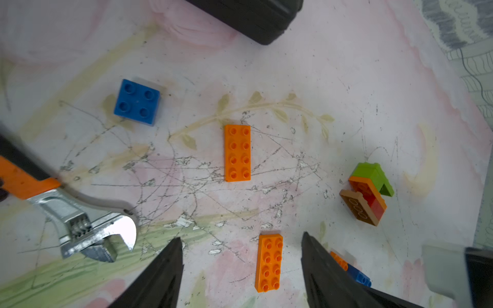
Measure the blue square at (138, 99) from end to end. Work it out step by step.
Actual size: about 3.2 cm
Edges: (132, 120), (143, 85)
Size in pixels = sqrt((143 - 132)^2 + (120 - 85)^2) = 37 px
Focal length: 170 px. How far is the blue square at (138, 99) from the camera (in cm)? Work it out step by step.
Depth = focal length * actual size / size in pixels = 170 * 3.2 / 37 = 14.7 cm
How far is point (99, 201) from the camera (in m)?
0.16
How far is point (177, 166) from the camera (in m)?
0.19
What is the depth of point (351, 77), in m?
0.30
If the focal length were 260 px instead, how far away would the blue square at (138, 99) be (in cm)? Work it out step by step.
Depth = focal length * actual size / size in pixels = 260 * 3.2 / 37 = 22.5 cm
